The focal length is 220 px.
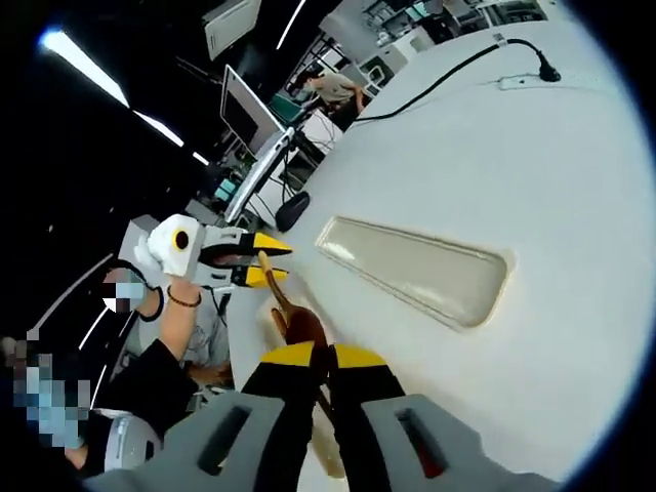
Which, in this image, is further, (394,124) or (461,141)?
(394,124)

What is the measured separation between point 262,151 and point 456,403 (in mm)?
688

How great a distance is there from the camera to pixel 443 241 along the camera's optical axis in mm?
149

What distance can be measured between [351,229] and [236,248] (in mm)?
146

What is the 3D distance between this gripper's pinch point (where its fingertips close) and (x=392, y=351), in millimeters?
41

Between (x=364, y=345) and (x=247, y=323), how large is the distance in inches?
10.28

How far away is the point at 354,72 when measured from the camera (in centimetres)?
186.7

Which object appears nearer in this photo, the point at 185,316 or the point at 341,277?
the point at 341,277

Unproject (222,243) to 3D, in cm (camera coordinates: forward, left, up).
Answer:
(26.1, 13.3, 0.3)

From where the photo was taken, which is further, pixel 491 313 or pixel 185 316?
pixel 185 316

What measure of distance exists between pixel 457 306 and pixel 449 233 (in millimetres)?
61

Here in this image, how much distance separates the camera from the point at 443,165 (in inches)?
7.52

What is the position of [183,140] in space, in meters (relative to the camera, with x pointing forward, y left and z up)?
(3.224, 2.777, 2.062)

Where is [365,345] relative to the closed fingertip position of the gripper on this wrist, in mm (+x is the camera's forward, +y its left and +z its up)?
(26, -20, -23)

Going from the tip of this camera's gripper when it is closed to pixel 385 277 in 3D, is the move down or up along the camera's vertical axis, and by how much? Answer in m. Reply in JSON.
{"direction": "up", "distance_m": 0.028}

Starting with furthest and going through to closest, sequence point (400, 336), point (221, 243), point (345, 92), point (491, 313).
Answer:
point (345, 92) → point (221, 243) → point (400, 336) → point (491, 313)

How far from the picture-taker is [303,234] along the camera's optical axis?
0.362m

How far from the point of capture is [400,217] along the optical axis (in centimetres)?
20.4

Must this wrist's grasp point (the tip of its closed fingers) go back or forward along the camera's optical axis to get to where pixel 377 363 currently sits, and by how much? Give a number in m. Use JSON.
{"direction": "back", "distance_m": 0.049}

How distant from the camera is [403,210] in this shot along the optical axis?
206mm

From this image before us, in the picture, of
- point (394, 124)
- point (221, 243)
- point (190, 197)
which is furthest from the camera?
point (190, 197)

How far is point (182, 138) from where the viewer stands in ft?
10.365

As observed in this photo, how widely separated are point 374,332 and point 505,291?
0.332 feet

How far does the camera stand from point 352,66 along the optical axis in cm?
185.6

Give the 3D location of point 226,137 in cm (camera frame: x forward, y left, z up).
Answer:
(396.2, 217.1, 236.2)

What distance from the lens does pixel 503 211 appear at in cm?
11.6

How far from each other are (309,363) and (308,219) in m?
0.317
